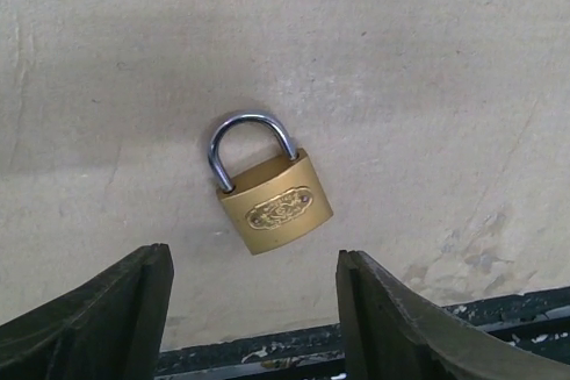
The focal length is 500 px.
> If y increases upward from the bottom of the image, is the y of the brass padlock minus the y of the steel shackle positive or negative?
negative
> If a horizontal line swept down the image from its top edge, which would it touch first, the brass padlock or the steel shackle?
the steel shackle
